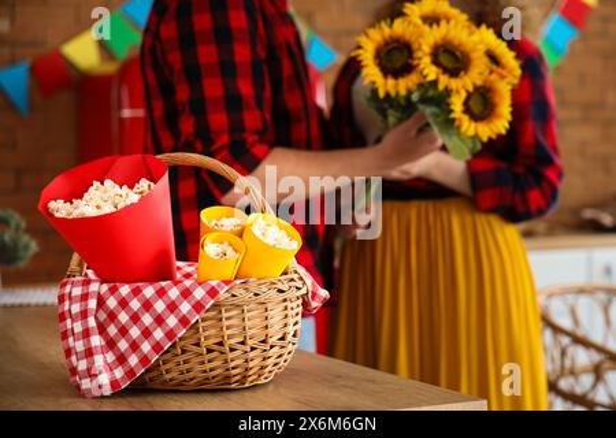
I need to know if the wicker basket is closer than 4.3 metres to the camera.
yes
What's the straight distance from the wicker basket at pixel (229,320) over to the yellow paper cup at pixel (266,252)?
About 0.11 metres.
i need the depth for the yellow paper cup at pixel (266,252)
Depth: 2.10 metres.
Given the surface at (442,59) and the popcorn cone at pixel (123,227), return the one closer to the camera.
Should be the popcorn cone at pixel (123,227).
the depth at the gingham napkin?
2.09 metres or so.
